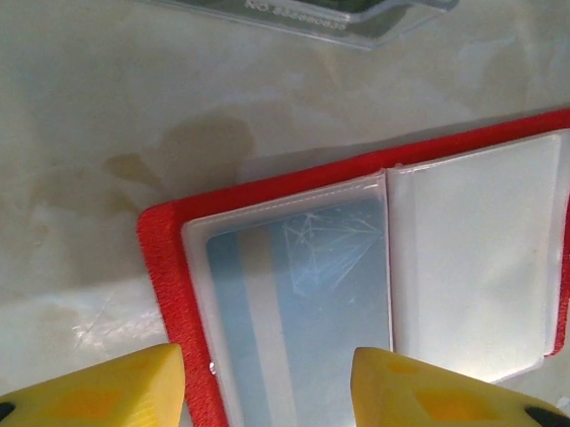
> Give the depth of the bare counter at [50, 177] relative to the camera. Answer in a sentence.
From the lens, the bare counter at [50, 177] is about 9.9 centimetres away.
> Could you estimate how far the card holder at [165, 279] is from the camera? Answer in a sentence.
Looking through the camera, the card holder at [165, 279] is about 11.1 centimetres away.
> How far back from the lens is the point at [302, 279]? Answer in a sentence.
The distance between the lens and the point at [302, 279] is 11.7 centimetres.
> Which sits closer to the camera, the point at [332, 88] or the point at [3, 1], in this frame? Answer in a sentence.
Between the point at [332, 88] and the point at [3, 1], the one closer to the camera is the point at [3, 1].
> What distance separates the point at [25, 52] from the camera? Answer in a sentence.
Relative to the camera, the point at [25, 52] sits at a depth of 9.0 centimetres.
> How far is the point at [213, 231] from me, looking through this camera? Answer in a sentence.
The range from the camera to the point at [213, 231] is 11.1 centimetres.
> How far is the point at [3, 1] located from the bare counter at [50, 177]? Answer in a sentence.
The point at [3, 1] and the bare counter at [50, 177] are 4.1 centimetres apart.
